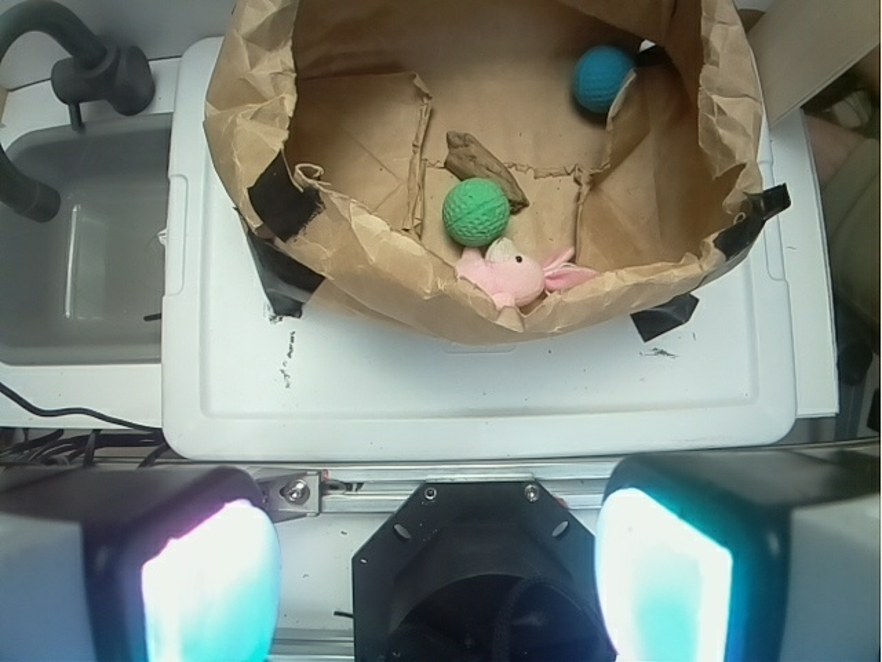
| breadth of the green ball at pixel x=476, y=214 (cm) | 3.8 |
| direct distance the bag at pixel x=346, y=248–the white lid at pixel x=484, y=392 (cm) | 14.1 |
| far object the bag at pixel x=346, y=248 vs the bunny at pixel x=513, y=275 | bunny |
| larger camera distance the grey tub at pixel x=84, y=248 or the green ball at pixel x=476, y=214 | grey tub |
